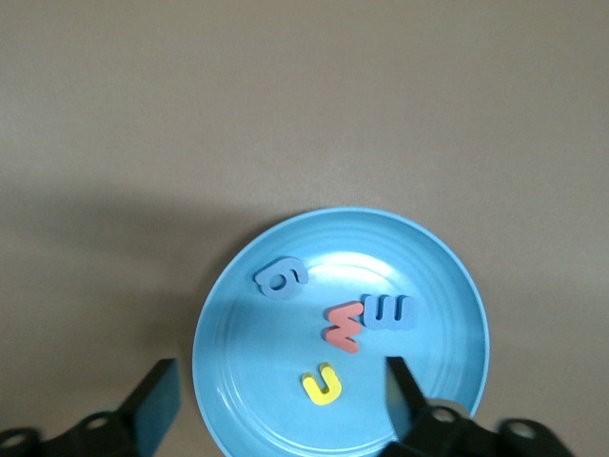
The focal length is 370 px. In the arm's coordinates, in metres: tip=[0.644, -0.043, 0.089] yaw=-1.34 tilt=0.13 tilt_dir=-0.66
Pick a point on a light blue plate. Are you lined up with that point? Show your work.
Light blue plate: pixel (257, 342)
Spot straight below the gripper: (276, 312)
Error right in the picture ≈ -0.013 m
Error up in the picture ≈ -0.020 m
Picture right, in the arm's axes = (cos(yaw), sin(yaw)) = (cos(-1.34), sin(-1.34)) = (0.229, -0.973)
Picture up, in the arm's axes = (-sin(yaw), cos(yaw)) = (0.973, 0.229)
Move = error right × picture right + error up × picture up = -0.013 × (0.229, -0.973) + (-0.020) × (0.973, 0.229) = (-0.022, 0.008) m
Goal = tip + move = (0.644, -0.043) + (-0.022, 0.008) = (0.622, -0.035) m
Length of the move = √((-0.022)² + 0.008²) = 0.023 m
Lined up (within 0.02 m)? 0.023 ≥ 0.02, so no
